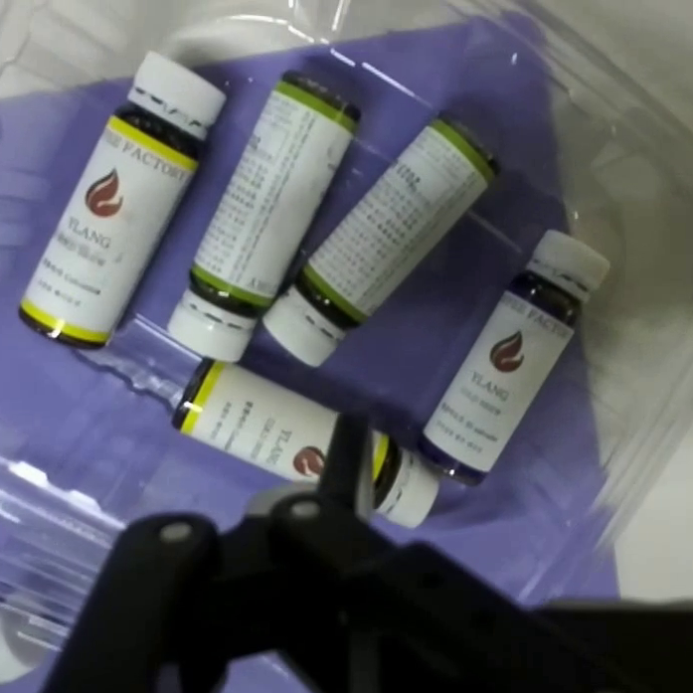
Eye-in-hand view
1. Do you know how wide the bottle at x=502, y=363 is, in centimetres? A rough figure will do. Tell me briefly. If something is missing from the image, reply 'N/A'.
Maybe 2 cm.
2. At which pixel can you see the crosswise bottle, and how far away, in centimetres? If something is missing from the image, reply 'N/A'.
x=261, y=427, 20 cm
